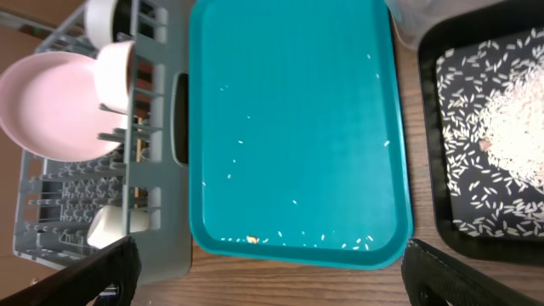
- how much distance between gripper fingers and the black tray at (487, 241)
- Approximately 215 millimetres.
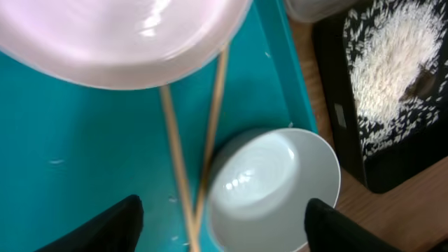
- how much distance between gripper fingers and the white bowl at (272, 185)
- Approximately 141 millimetres.
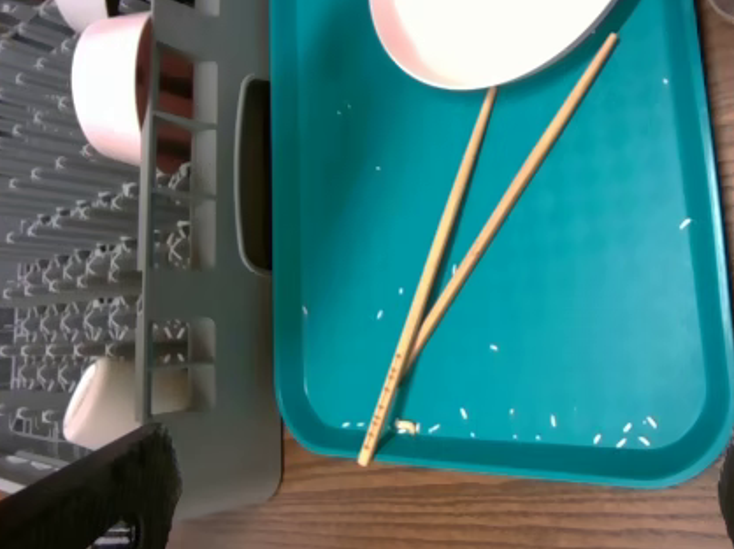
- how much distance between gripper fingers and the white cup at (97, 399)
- Approximately 358 millimetres.
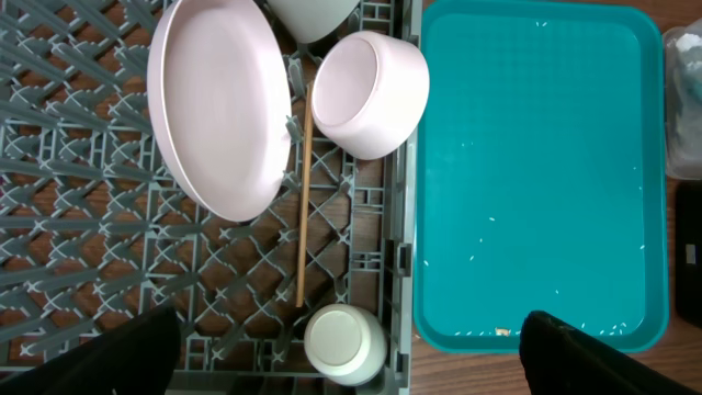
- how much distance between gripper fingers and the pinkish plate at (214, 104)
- Approximately 246 millimetres.
